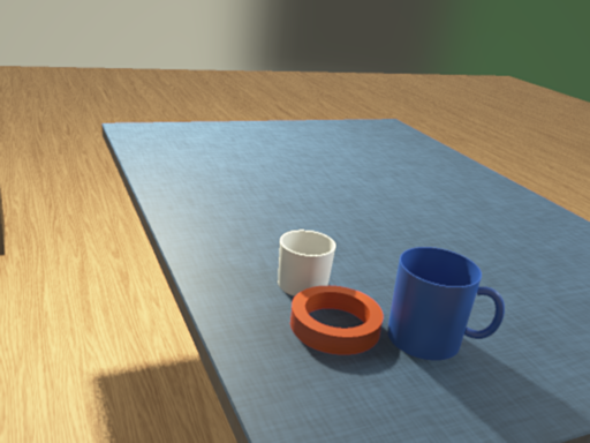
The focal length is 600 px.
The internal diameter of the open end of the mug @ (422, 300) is 8.7 cm.
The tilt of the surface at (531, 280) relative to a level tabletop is 0 degrees.
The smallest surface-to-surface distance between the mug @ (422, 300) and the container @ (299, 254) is 9.2 cm.
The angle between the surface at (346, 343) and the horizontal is 89 degrees.
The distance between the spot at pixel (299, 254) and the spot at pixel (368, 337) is 13.4 cm.
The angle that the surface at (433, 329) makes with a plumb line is 2 degrees.
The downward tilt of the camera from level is 25 degrees.
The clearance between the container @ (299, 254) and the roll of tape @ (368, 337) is 1.1 cm.
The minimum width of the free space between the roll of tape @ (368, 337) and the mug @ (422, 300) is 0.9 cm.
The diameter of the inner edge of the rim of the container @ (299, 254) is 6.7 cm.
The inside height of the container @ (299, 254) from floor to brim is 5.4 cm.
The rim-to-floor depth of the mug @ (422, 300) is 9.3 cm.
